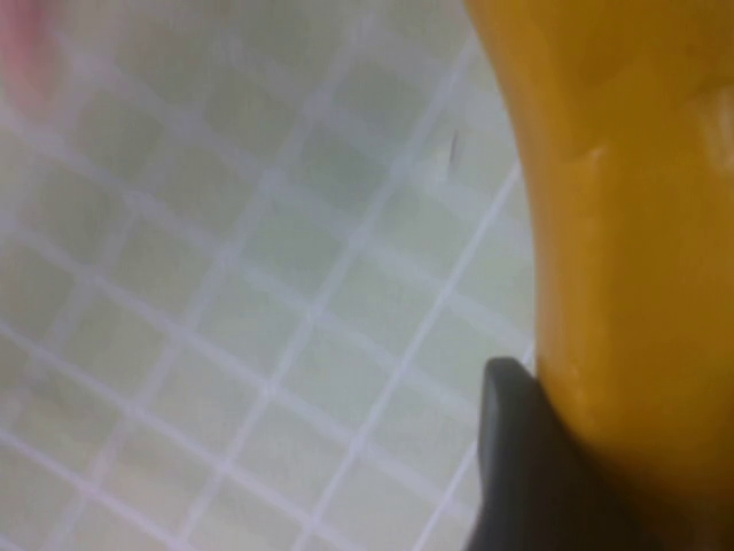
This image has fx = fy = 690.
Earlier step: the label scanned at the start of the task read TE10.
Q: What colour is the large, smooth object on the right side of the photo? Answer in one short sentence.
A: It is a dark yellow-orange.
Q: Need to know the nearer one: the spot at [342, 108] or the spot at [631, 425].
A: the spot at [631, 425]
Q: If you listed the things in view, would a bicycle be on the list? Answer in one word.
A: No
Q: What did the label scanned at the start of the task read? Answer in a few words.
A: It read TE10
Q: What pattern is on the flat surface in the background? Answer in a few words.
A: A grid of pale lines
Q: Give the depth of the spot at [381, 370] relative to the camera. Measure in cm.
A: ~33.7 centimeters
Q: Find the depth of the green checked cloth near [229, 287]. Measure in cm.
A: ~33.7 centimeters
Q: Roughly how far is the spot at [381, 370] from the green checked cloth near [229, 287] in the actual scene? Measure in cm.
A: ~8.4 centimeters
